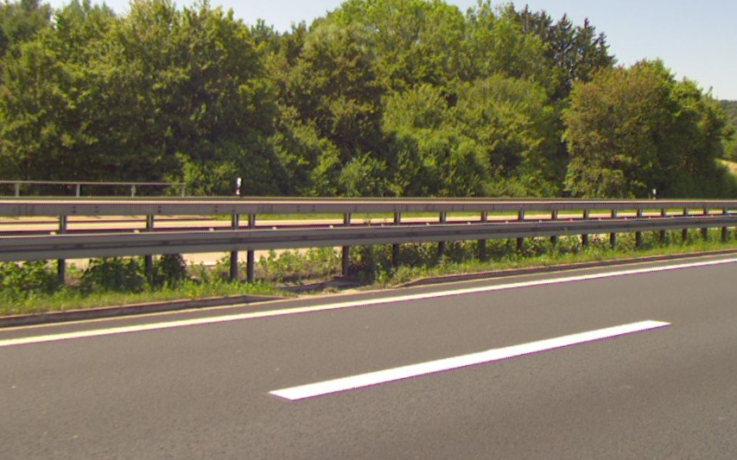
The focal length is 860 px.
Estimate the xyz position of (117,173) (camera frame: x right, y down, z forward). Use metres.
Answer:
(-10.13, -2.19, 33.90)

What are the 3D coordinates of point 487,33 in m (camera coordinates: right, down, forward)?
(9.76, -15.66, 71.29)

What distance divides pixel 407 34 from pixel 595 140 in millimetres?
24199

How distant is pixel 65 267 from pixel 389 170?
29893 millimetres

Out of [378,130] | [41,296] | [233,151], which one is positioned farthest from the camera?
[378,130]

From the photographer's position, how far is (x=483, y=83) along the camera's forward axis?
64.8 metres

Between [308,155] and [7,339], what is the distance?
30198mm

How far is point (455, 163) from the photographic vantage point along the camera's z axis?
144 feet

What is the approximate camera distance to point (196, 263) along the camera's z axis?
14632 mm

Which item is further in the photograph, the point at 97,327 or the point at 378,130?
the point at 378,130

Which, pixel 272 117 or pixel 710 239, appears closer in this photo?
pixel 710 239

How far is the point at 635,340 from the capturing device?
911cm

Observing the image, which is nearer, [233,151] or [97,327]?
[97,327]

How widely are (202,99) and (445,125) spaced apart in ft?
50.4

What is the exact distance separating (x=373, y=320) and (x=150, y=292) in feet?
10.6

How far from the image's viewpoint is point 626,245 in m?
20.9

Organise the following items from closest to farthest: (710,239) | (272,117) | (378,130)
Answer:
1. (710,239)
2. (272,117)
3. (378,130)

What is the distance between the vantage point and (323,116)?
1566 inches

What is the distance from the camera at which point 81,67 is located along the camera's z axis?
32.5 m

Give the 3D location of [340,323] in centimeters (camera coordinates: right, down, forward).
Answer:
(-34, 105, 1015)

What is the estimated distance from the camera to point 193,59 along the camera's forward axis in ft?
112

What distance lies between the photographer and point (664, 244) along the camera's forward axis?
73.6 ft

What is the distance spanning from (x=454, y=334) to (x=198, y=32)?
28590 mm
